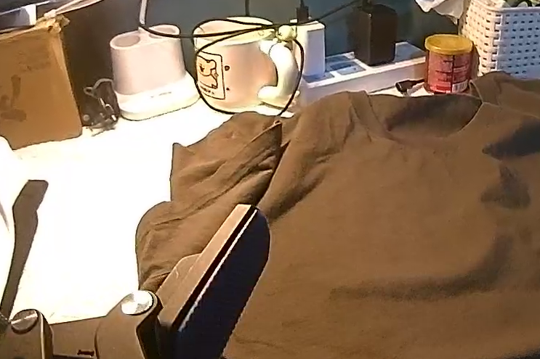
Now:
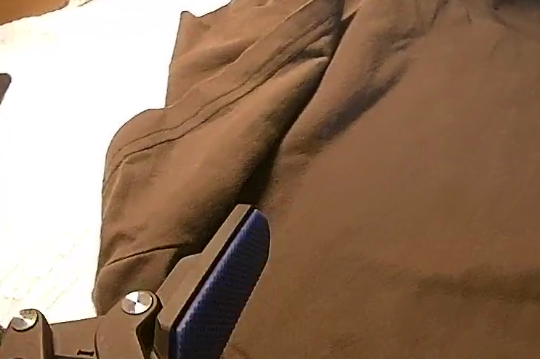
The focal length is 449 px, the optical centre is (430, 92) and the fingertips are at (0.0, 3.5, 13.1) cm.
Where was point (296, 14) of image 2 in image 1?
[251, 142]
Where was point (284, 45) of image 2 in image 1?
[244, 163]
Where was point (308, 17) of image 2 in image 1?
[259, 144]
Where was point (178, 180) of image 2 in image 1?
[188, 239]
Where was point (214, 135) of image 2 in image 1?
[206, 216]
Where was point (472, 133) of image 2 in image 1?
[368, 210]
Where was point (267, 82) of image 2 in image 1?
[235, 185]
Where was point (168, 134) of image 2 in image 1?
[176, 216]
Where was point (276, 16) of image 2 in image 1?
[238, 144]
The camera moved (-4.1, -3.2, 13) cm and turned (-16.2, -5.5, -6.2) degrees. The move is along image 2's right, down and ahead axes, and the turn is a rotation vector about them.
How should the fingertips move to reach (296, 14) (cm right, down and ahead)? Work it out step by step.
Same point in image 1: (251, 142)
Lens distortion: too large to triangulate
Depth by eye: about 23.8 cm
Right of the camera: about -7.4 cm
Down from the camera: about -4.3 cm
Offset = (right, down, depth) - fingertips = (-7.4, -4.3, 23.8) - (0.0, 3.5, 13.1) = (-7.4, -7.8, 10.7) cm
Would the fingertips close on that exact spot? no
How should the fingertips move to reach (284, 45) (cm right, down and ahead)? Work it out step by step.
Same point in image 1: (244, 163)
Lens distortion: too large to triangulate
Depth by eye: about 23.0 cm
Right of the camera: about -7.8 cm
Down from the camera: about -2.5 cm
Offset = (right, down, depth) - fingertips = (-7.8, -2.5, 23.0) - (0.0, 3.5, 13.1) = (-7.8, -6.0, 9.9) cm
Would the fingertips close on that exact spot? no
